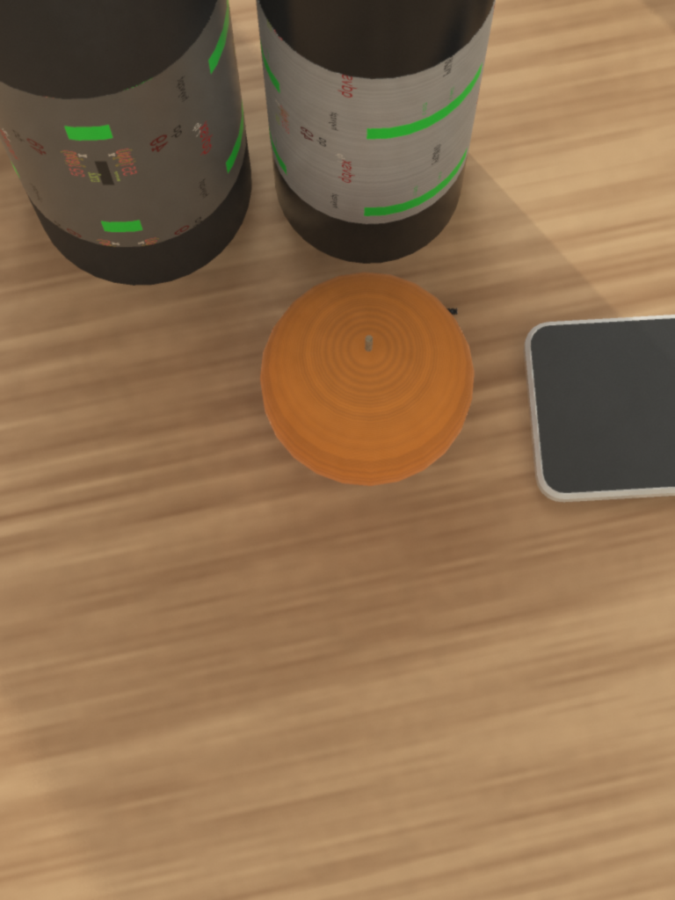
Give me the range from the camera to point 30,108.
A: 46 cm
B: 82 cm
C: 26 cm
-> A
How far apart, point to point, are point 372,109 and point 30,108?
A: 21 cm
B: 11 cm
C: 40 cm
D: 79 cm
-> B
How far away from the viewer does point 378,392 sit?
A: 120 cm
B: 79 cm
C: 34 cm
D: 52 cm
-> D
